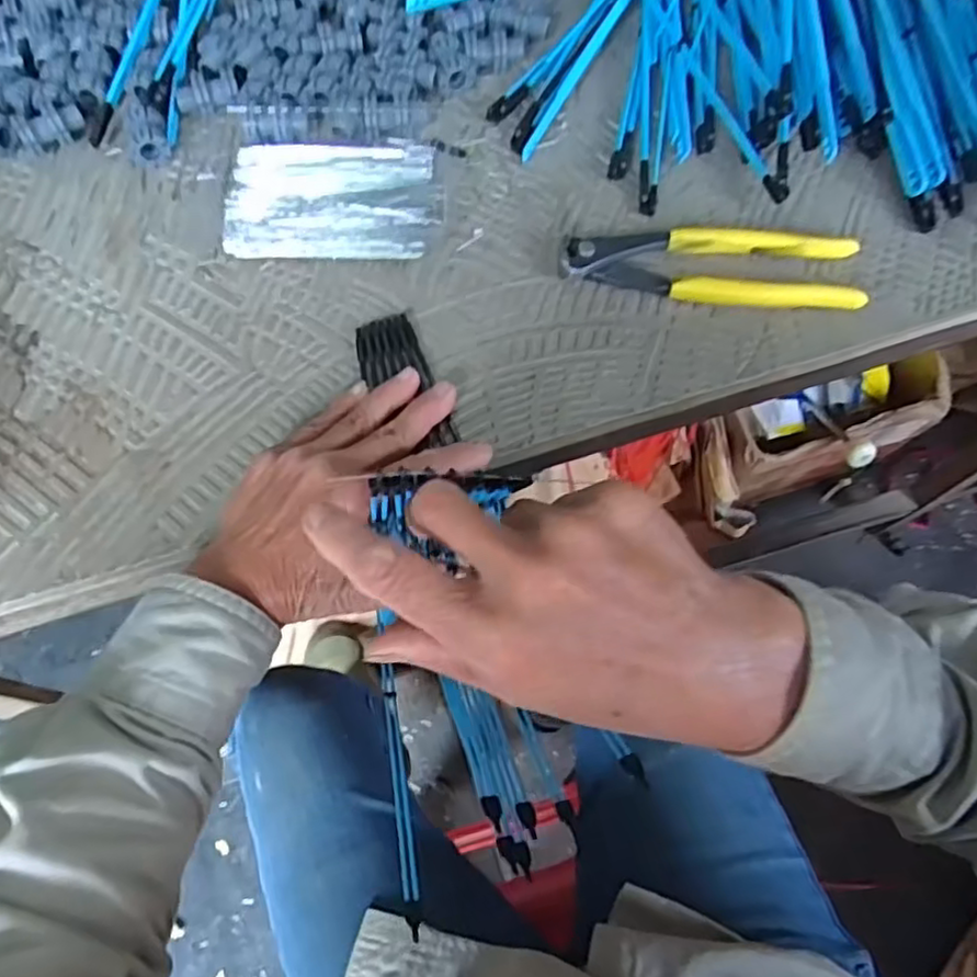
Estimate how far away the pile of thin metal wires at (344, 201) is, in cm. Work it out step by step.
Edges: (223, 201), (441, 201)
True size across the view ≈ 13.0 cm
Size in the image = 441 - 223 = 218 px
Focal length ≈ 720 px
Distance from the camera = focal length * true size / size in the image = 720 * 13.0 / 218 = 42.9 cm
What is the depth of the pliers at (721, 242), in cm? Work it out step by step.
Edges: (566, 273), (859, 289)
True size across the view ≈ 16.7 cm
Size in the image = sqrt((859 - 566)^2 + (289 - 273)^2) = 293 px
Distance from the camera = focal length * true size / size in the image = 720 * 16.7 / 293 = 41.0 cm
